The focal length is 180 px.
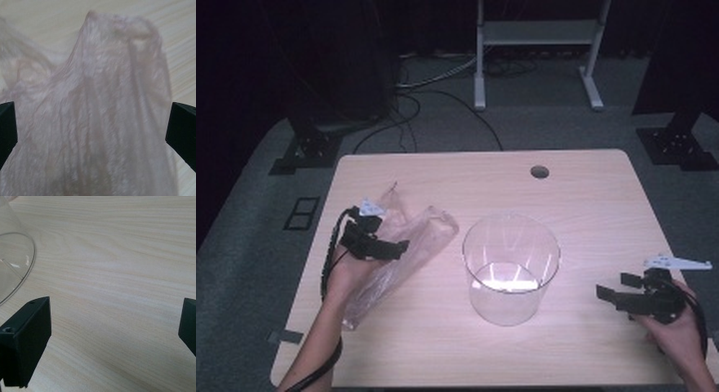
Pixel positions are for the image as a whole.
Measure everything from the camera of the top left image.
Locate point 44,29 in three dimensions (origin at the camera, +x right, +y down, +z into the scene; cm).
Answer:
(-6.5, -8.3, 20.9)

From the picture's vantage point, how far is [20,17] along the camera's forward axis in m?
0.21

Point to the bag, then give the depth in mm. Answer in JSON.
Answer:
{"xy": [82, 122], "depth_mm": 160}

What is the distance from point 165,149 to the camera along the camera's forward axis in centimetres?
15.8

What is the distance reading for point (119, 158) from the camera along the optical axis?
151mm

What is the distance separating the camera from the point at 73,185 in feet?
0.45

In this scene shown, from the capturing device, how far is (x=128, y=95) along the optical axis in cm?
17.8

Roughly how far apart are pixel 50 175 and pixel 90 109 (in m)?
0.07

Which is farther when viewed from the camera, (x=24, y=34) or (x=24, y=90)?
(x=24, y=34)

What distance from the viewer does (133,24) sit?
0.23m

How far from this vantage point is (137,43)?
21.3 centimetres

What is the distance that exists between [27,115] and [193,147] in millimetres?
130

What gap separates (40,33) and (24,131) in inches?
4.71

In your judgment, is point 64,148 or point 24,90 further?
point 24,90

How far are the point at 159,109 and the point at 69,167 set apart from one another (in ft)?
0.32

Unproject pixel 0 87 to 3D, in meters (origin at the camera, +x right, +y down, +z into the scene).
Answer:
(-0.098, -0.011, 0.168)

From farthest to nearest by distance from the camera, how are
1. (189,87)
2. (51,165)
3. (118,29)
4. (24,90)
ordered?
(118,29), (189,87), (24,90), (51,165)

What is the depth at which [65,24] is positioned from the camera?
0.22 m
